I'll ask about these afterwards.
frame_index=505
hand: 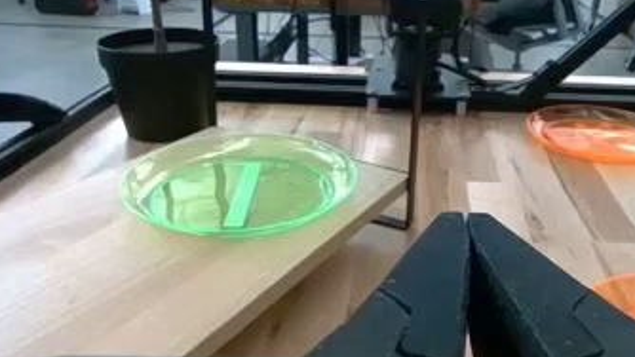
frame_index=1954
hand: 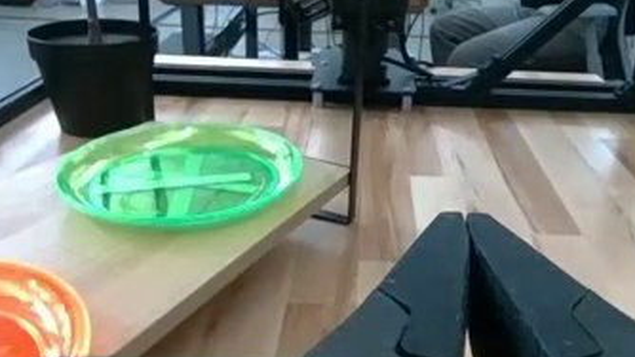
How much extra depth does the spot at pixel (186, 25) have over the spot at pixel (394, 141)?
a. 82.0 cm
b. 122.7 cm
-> b
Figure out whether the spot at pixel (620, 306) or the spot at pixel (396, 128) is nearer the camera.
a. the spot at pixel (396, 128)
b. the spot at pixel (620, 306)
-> b
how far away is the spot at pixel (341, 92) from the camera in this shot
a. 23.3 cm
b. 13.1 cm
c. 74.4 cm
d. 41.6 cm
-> c
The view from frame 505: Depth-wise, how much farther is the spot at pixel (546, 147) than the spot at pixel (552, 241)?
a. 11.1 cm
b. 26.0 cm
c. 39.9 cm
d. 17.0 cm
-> d
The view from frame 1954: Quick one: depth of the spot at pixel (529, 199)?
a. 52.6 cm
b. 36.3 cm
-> a
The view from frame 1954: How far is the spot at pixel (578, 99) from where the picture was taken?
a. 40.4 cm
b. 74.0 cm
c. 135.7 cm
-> b
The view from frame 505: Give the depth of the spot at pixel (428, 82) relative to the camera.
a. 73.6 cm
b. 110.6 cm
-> a
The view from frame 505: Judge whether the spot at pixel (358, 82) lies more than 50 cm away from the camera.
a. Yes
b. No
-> a
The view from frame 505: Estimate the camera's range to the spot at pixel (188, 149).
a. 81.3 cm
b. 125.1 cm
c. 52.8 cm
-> c
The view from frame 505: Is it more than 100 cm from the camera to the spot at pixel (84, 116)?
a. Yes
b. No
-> b
